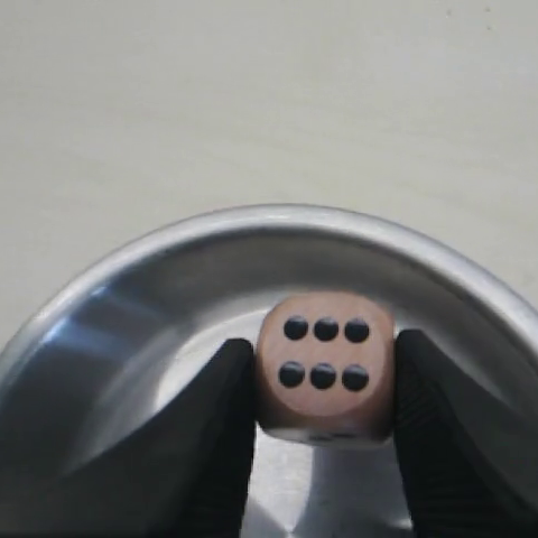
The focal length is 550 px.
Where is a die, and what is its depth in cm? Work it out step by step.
Position in the image: (326, 342)
Edge pixels: (256, 369), (392, 369)
Apparent size = 392 − 256 = 136 px
Actual size ≈ 2.5 cm
Distance from the camera = focal length × actual size ÷ apparent size = 550 × 2.5 ÷ 136 = 10.1 cm
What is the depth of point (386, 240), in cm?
14.1
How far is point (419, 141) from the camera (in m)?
0.206
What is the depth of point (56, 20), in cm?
26.4
